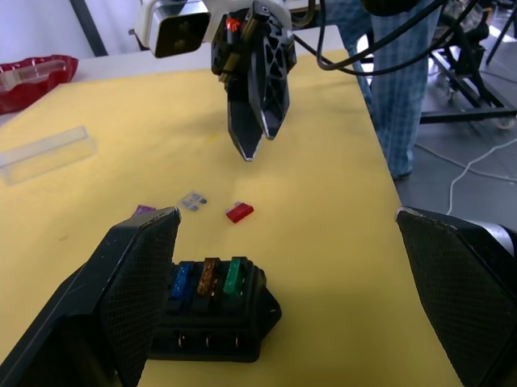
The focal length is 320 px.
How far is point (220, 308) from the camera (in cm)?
15.4
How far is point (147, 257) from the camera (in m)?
0.075
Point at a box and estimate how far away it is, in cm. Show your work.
Pixel: (213, 311)
Endpoints: (214, 360), (217, 258)
Span in the image = sqrt((217 - 214)^2 + (360 - 258)^2) = 102 px
Actual span: about 5.1 cm
Distance from the camera = focal length * actual span / span in the image = 320 * 5.1 / 102 = 16.0 cm
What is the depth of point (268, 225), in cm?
23.6
